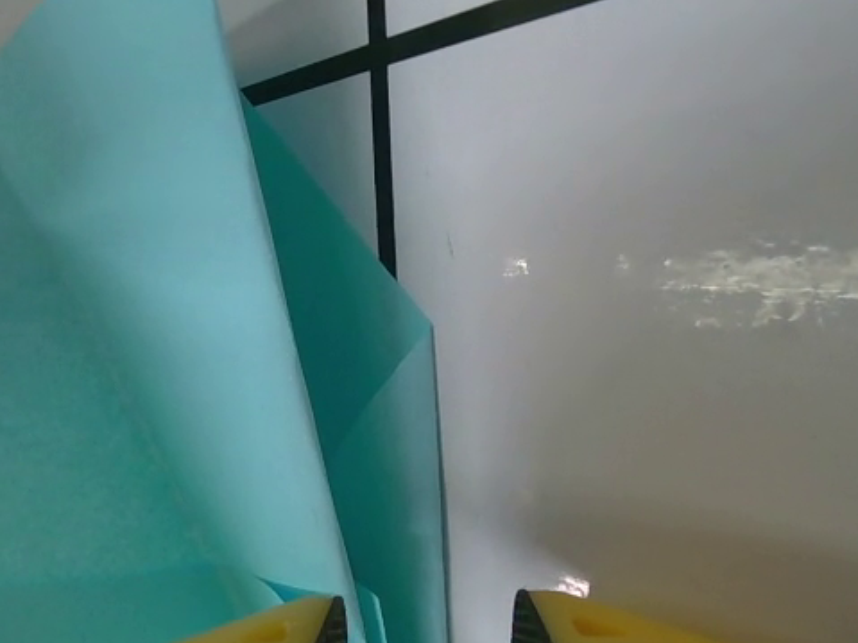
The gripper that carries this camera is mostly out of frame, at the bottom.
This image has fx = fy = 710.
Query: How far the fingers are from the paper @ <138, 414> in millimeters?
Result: 75
